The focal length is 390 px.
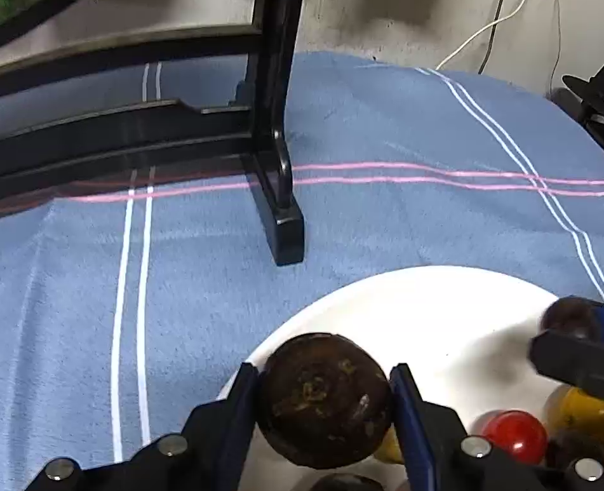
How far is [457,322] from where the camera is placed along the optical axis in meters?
0.182

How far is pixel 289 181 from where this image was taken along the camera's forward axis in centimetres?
21.1

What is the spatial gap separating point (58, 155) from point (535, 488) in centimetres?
26.6

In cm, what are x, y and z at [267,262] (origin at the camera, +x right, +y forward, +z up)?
(-2.0, 22.2, -1.0)

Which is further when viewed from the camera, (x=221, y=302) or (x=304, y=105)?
(x=304, y=105)

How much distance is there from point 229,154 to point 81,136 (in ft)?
0.311

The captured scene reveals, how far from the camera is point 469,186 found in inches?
10.71

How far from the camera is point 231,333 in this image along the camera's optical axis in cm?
18.8

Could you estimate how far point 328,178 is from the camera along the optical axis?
26.5cm

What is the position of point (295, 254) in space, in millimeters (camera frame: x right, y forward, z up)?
(-4, 221, -5)

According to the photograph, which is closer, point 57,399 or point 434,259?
point 57,399

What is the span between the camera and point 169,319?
18.7cm

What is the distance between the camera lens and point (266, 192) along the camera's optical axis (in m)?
0.227

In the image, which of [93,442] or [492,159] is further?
[492,159]

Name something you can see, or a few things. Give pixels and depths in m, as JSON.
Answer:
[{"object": "blue cloth", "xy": [6, 327], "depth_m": 0.163}, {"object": "black stand", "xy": [282, 168], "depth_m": 0.208}, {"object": "red tomato", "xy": [515, 435], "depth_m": 0.132}, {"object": "rough dark brown fruit", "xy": [323, 400], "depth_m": 0.102}]

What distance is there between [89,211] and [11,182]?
60 millimetres

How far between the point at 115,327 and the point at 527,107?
0.472 meters

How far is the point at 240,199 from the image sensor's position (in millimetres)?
254
